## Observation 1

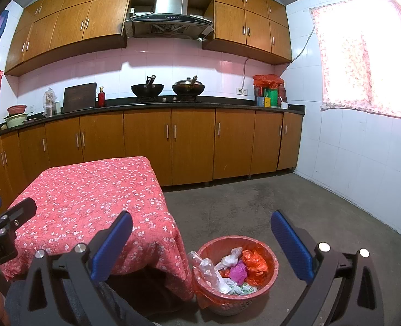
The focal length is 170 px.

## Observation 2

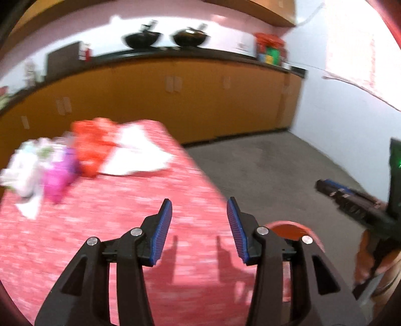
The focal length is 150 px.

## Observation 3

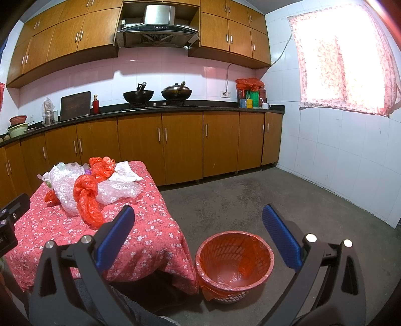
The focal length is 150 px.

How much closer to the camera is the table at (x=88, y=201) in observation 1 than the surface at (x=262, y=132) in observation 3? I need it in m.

1.32 m

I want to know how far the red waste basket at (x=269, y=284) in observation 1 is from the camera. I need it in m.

0.36 m

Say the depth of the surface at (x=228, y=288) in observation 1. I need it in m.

0.44 m

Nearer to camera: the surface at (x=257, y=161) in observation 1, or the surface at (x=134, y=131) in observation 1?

the surface at (x=134, y=131) in observation 1

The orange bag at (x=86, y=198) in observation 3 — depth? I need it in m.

0.28 m

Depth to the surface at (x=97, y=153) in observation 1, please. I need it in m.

1.17 m

